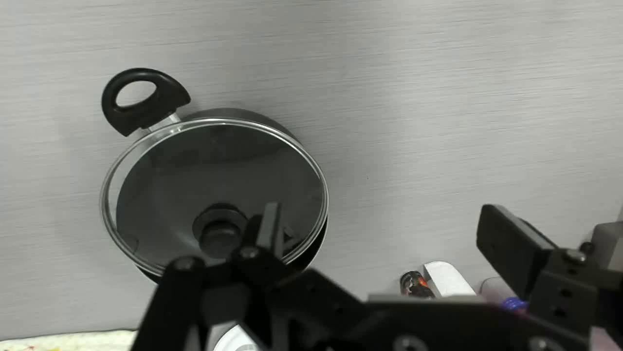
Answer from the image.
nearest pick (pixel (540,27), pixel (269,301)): pixel (269,301)
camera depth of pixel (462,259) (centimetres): 64.1
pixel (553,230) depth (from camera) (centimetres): 64.5
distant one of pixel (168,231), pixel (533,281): pixel (168,231)
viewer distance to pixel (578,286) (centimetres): 9.4
